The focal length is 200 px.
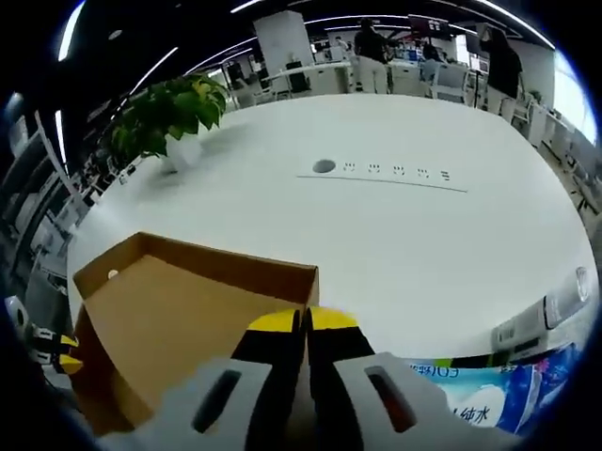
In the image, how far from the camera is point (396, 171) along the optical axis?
32.6 centimetres

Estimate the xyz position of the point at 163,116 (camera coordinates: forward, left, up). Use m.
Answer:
(0.364, 0.357, 0.272)

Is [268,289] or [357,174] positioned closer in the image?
[268,289]

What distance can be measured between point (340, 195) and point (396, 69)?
256.1cm

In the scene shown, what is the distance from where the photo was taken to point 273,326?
3.44 inches

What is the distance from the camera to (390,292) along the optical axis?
0.639 feet

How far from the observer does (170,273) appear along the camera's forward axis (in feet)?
0.728

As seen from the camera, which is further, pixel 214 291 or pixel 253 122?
pixel 253 122

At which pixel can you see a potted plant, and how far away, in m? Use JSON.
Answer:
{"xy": [168, 117], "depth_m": 0.376}

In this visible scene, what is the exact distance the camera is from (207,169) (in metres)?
0.504

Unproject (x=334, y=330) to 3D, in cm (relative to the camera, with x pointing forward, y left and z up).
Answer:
(8.3, -1.5, -5.1)

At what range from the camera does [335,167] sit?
36.8cm

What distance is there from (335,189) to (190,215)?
0.985 ft

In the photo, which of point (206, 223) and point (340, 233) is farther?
point (206, 223)

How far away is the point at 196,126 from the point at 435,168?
22.68 inches

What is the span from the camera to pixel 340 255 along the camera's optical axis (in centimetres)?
24.3

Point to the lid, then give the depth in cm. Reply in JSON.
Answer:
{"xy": [188, 301], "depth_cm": 18.1}

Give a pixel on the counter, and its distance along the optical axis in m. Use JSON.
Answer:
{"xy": [404, 244], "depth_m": 0.229}

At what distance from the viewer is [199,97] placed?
40.2cm

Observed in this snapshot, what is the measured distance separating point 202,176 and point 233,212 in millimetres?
233
